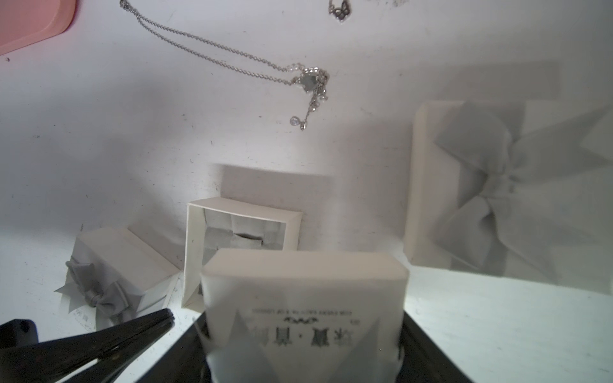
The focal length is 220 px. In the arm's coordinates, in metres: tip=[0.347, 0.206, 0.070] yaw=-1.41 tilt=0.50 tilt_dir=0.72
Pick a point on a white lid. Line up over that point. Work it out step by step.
White lid: pixel (304, 275)
Spot straight below the gripper: (306, 312)
Gap right in the picture ≈ 0.005 m
Gap up in the picture ≈ 0.024 m
Picture right, in the arm's axes = (cos(yaw), sin(yaw)) = (cos(-1.41), sin(-1.41)) = (0.160, -0.987)
Picture up, in the arm's axes = (-sin(yaw), cos(yaw)) = (0.987, 0.160)
Move = gap right * picture right + gap up * picture up = 0.005 * (0.160, -0.987) + 0.024 * (0.987, 0.160) = (0.024, -0.001) m
Target = tip + move = (0.347, 0.206) + (0.024, -0.001) = (0.371, 0.205) m
Length of the move = sqrt(0.024^2 + (-0.001)^2) = 0.024 m
Lined up already (within 0.02 m)? 0.024 >= 0.02, so no
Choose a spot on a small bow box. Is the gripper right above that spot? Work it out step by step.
Small bow box: pixel (113, 265)
Spot straight below the gripper: (306, 312)
Gap right in the picture ≈ -0.157 m
Gap up in the picture ≈ -0.007 m (as if seen from straight overhead; perspective puts the point's pixel above the landing spot)
Picture right, in the arm's axes = (cos(yaw), sin(yaw)) = (cos(-1.41), sin(-1.41)) = (0.160, -0.987)
Picture up, in the arm's axes = (-sin(yaw), cos(yaw)) = (0.987, 0.160)
Move = gap right * picture right + gap up * picture up = -0.157 * (0.160, -0.987) + (-0.007) * (0.987, 0.160) = (-0.032, 0.154) m
Target = tip + move = (0.347, 0.206) + (-0.032, 0.154) = (0.315, 0.360) m
Length of the move = sqrt((-0.032)^2 + 0.154^2) = 0.157 m
Lined up (within 0.02 m)? 0.157 >= 0.02, so no
